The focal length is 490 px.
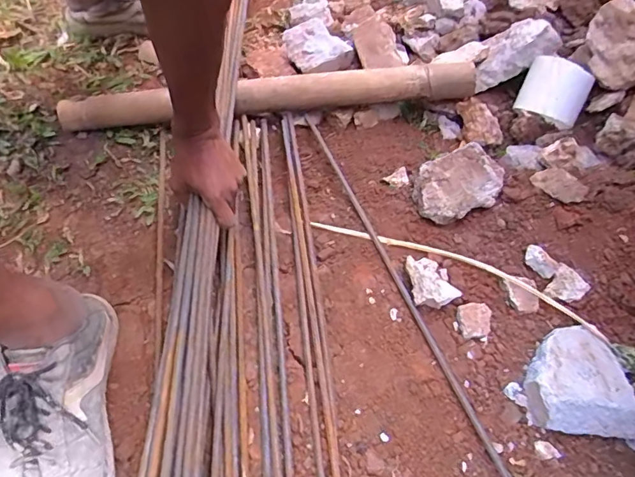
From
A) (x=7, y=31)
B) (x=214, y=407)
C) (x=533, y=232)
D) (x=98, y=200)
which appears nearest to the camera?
(x=214, y=407)

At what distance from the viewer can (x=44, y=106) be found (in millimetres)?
742

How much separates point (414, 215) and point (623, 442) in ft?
1.07

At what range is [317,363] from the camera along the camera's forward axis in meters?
0.52

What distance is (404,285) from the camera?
569 millimetres

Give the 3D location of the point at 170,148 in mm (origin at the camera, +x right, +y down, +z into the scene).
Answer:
(-216, -132, 723)

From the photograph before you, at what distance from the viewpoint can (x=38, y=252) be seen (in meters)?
0.62

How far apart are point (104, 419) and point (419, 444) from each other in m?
0.31

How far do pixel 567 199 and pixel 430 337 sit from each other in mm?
260

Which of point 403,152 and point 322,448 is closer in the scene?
point 322,448

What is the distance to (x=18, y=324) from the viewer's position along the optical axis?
42.4 cm

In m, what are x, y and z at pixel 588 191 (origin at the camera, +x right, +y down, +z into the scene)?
(0.334, -0.058, 0.605)

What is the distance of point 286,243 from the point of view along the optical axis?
2.017 ft

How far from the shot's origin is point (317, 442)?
18.77 inches

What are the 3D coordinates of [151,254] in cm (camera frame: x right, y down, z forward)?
(-21.0, 2.1, 62.1)

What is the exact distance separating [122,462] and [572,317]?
0.49m

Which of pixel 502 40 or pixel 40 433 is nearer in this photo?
pixel 40 433

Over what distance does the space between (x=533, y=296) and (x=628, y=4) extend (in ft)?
1.30

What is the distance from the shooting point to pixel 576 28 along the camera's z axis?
763 mm

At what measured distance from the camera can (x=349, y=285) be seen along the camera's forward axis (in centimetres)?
57.9

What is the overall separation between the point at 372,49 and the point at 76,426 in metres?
0.66

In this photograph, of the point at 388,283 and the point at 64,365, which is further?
the point at 388,283

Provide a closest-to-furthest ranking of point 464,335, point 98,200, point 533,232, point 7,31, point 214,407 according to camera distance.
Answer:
point 214,407
point 464,335
point 533,232
point 98,200
point 7,31
